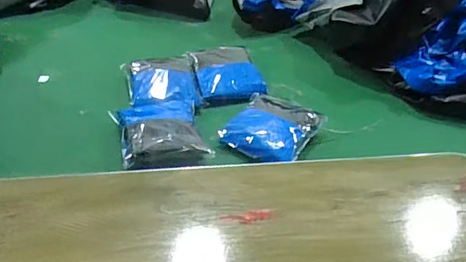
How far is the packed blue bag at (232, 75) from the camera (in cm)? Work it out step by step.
Endpoints: (195, 77), (262, 77)
True size ~ 25.1 cm
Apparent size = 262 - 195 = 67 px
Focal length ~ 450 px
Distance = focal length * true size / apparent size = 450 * 25.1 / 67 = 168.6 cm
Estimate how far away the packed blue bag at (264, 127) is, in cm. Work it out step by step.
Endpoints: (227, 122), (298, 157)
True size ~ 25.2 cm
Apparent size = sqrt((298 - 227)**2 + (157 - 122)**2) = 79 px
Distance = focal length * true size / apparent size = 450 * 25.2 / 79 = 143.5 cm
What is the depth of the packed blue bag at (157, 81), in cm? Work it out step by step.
Endpoints: (127, 81), (196, 82)
True size ~ 24.8 cm
Apparent size = sqrt((196 - 127)**2 + (82 - 81)**2) = 69 px
Distance = focal length * true size / apparent size = 450 * 24.8 / 69 = 161.7 cm
